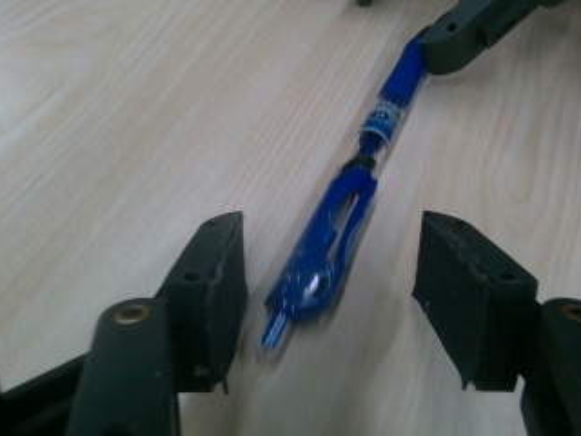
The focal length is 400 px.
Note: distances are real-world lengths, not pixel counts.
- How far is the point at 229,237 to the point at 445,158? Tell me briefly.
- I get 9.5 centimetres.
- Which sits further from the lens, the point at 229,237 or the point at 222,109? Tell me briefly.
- The more distant is the point at 222,109.
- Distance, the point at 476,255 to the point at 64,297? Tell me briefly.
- Somewhere around 9.9 centimetres.
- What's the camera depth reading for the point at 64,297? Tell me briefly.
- It's roughly 10.2 centimetres from the lens.
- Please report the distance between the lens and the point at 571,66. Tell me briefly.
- Roughly 18.1 centimetres from the viewpoint.
